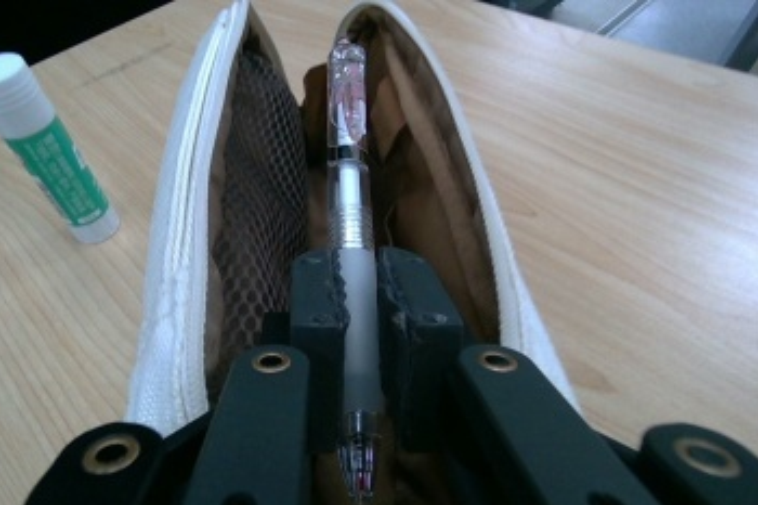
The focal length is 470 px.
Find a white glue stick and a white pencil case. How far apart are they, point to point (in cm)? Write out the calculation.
White glue stick: pixel (42, 148), depth ≈ 20.8 cm
White pencil case: pixel (185, 237), depth ≈ 11.1 cm
Difference across the image ≈ 10.1 cm
Depth difference = 20.8 - 11.1 = 9.7 cm
Straight-line distance = sqrt(difference across the image^2 + depth difference^2) = sqrt(10.1^2 + 9.7^2) = 14.0 cm
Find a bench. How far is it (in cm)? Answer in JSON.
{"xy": [639, 196], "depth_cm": 23.5}
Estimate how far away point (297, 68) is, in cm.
34.9
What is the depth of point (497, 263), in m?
0.106
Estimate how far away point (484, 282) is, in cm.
9.7
